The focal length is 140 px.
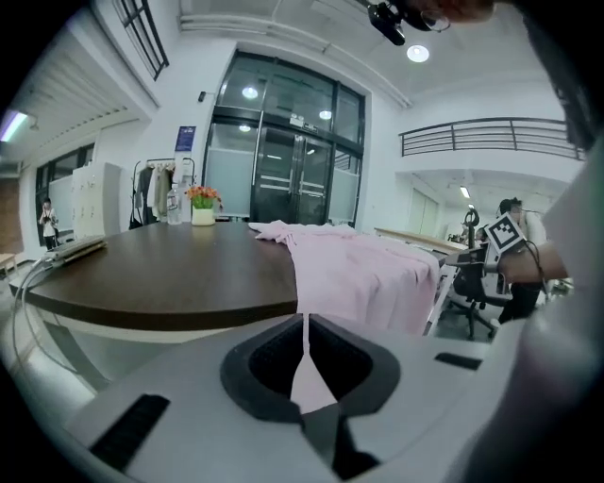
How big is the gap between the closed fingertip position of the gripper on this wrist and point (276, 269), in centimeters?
11.3

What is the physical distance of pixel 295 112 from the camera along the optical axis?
2.439 metres

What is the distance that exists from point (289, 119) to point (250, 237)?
10.231 ft

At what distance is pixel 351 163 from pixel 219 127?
121.46 inches

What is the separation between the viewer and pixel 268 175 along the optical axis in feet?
8.414

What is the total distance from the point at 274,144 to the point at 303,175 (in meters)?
0.862

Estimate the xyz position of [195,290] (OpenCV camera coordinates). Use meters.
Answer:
(-0.122, 0.052, 0.132)

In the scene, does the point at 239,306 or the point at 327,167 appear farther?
the point at 327,167

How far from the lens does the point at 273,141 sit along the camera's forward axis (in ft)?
7.888

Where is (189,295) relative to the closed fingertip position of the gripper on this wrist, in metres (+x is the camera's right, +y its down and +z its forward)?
(-0.129, 0.002, 0.010)

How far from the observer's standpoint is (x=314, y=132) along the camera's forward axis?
8.476 feet

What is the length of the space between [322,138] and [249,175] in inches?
70.07

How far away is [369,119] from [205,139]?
3.848 meters

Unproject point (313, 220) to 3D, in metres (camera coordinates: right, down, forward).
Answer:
(0.202, -0.520, 3.182)

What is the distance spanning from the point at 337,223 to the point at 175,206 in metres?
3.353

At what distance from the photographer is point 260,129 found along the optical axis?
2.203 meters

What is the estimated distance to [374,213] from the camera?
3.493 m

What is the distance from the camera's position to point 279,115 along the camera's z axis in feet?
7.471

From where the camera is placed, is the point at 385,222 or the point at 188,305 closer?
the point at 188,305

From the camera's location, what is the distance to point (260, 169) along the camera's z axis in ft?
8.102

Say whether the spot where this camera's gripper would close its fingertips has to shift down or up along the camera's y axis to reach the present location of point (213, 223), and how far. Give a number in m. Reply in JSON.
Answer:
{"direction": "up", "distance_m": 0.153}

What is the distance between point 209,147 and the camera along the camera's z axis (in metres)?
2.028

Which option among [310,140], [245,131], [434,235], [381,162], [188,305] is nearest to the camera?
[188,305]

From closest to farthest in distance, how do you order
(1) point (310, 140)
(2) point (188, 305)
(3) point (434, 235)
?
(2) point (188, 305), (1) point (310, 140), (3) point (434, 235)

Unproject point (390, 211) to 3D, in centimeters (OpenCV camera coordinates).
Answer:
(248.3, -91.9, 374.5)

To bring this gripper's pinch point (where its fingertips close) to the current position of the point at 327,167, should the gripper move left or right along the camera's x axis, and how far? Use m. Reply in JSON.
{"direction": "right", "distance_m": 0.517}

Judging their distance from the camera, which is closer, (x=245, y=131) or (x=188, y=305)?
(x=188, y=305)
